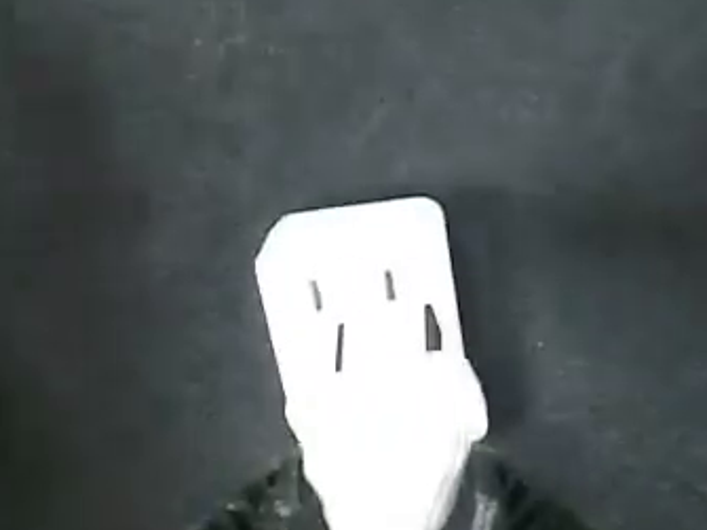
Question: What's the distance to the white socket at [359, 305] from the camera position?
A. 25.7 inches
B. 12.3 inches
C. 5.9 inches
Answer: C

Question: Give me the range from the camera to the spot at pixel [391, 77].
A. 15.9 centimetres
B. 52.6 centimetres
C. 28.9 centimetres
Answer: A

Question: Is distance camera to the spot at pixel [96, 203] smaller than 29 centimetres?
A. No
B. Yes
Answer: B

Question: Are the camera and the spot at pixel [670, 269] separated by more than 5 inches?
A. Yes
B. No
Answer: A

